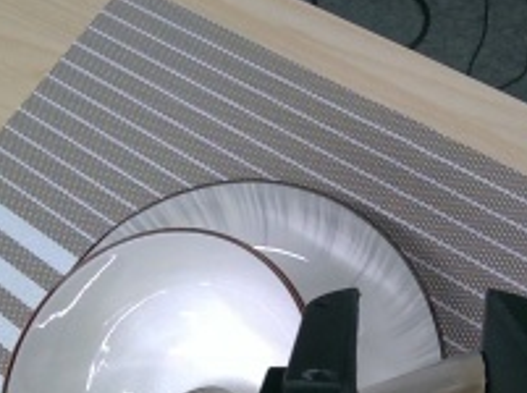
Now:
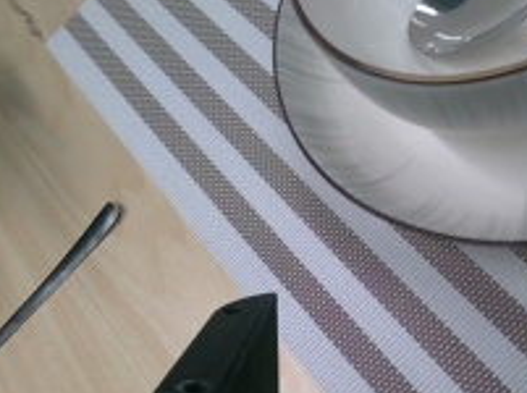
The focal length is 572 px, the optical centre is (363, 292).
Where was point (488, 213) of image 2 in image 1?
out of view
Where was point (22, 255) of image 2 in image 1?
out of view
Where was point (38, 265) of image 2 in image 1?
out of view
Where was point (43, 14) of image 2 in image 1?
out of view
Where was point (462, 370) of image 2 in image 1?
out of view
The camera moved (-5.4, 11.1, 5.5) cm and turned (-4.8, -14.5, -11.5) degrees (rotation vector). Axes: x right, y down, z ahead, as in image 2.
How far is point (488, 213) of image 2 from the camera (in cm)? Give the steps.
Same point in image 1: out of view, so can't triangulate
Estimated depth ≈ 18.6 cm
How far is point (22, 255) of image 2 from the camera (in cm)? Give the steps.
Same point in image 1: out of view, so can't triangulate
Estimated depth ≈ 27.6 cm
